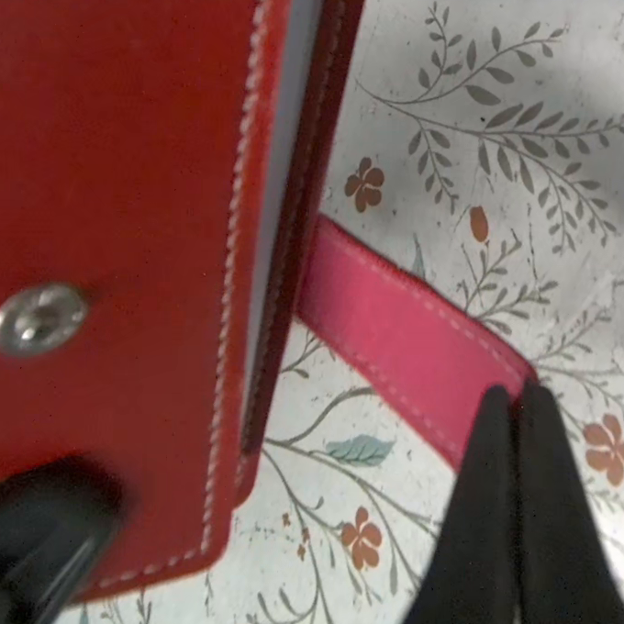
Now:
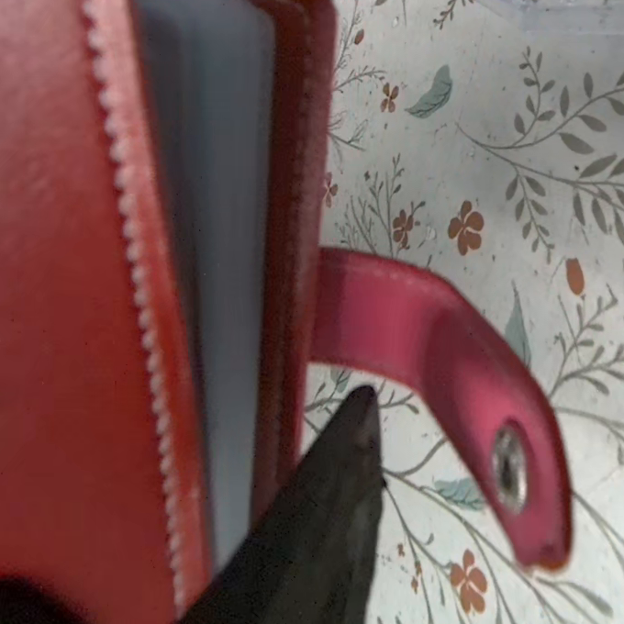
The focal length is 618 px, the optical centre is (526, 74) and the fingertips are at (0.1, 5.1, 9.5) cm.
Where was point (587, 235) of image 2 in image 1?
[492, 183]
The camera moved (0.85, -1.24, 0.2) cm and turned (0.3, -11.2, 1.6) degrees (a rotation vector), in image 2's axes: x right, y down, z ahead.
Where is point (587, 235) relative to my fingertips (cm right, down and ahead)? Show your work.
In image 1: (492, 183)
Lens distortion: small
With the camera's turn undone = (492, 183) rotated by (-0.3, 11.2, -1.6) degrees = (617, 187)
Parallax in y = 187 - 235 = -48 px
Pixels from centre = 187 - 74 = 113 px
Depth = (focal length * move down - pixels from centre * move ahead) / parallax = (618 * (-1.24) - 113 * 0.2) / (-48) = (-766.32 - 22.6) / (-48) = -788.92 / (-48) = 16.4 cm
Right of the camera ~ 1.6 cm
Down from the camera ~ 4.0 cm
From the fingertips = (right, down, depth) - fingertips = (1.6, 4.0, 16.4) - (0.1, 5.1, 9.5) = (1.5, -1.1, 6.9) cm
Would the fingertips close on that exact spot? no
